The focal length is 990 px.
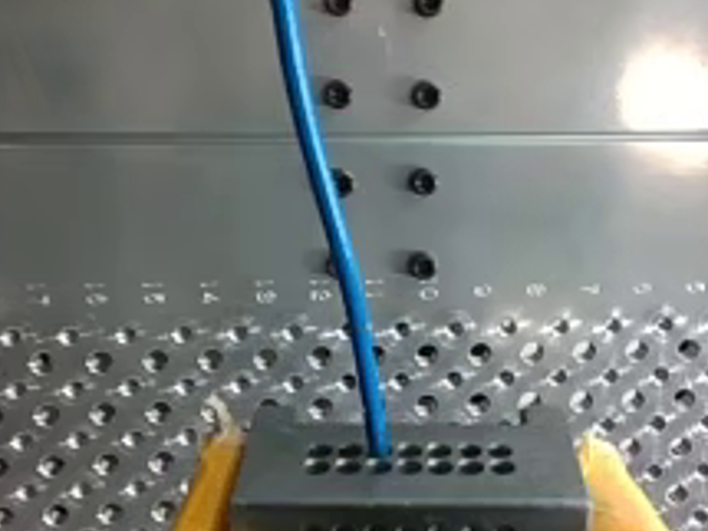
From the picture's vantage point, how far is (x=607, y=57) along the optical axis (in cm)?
34.8

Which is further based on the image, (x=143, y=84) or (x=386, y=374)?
(x=386, y=374)

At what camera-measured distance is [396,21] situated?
1.125ft

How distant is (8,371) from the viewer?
363mm

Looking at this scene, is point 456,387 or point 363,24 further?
point 456,387

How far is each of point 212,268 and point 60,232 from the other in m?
0.053

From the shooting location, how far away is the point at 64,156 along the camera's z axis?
34.8 cm

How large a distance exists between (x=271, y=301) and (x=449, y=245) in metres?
0.068

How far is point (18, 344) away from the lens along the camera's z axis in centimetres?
36.1

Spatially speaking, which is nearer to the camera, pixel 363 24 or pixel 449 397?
pixel 363 24

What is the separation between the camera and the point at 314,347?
0.366 metres

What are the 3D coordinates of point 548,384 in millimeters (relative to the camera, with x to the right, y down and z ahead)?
(74, 45, 373)

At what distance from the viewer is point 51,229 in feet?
1.159

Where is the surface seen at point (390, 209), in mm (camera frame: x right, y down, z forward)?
(13, -20, 356)

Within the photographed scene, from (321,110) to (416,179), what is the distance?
0.134 ft

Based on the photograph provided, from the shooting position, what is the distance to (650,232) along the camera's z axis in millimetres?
361

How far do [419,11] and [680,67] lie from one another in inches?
3.70

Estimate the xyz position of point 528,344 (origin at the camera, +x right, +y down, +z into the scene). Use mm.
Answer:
(66, 30, 373)

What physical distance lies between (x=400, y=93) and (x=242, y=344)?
107 millimetres

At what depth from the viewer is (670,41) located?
34.7 cm
